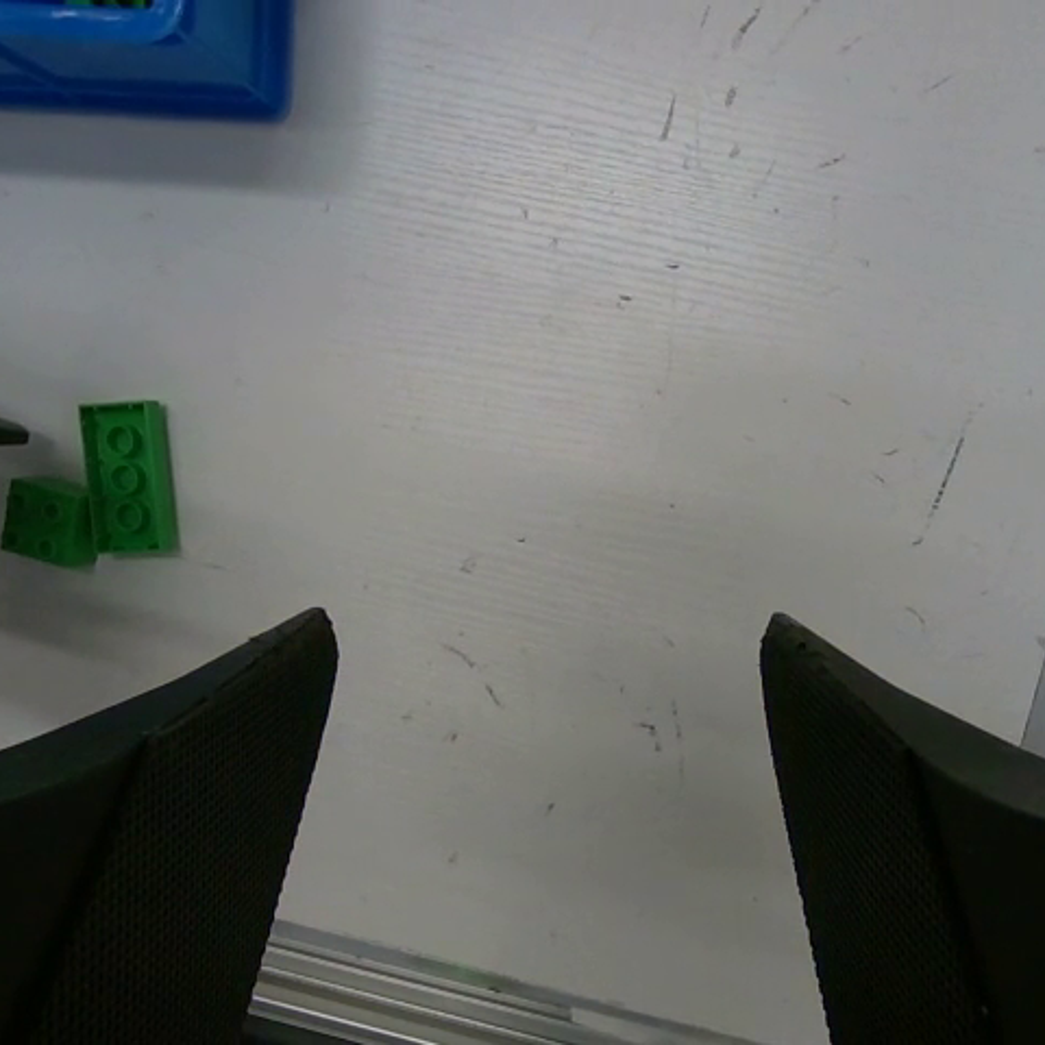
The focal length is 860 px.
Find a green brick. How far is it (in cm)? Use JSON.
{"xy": [125, 434], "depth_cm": 36.0}
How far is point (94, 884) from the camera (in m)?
0.08
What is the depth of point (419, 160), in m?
0.34
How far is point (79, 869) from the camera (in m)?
0.07
